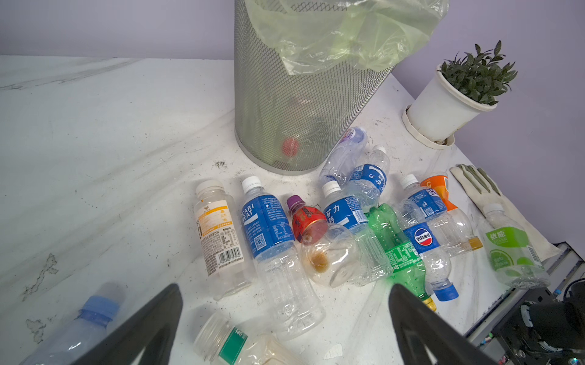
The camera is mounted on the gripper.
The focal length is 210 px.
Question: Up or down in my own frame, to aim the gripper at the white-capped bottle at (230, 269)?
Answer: Down.

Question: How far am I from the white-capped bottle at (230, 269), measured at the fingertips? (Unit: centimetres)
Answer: 17.3 cm.

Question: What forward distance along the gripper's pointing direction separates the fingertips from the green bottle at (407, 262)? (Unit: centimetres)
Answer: 16.0 cm.

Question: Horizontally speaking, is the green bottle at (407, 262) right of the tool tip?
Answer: Yes.

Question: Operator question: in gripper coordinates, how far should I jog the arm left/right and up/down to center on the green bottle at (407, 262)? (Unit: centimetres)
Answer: Right by 18.4 cm and down by 15.7 cm.

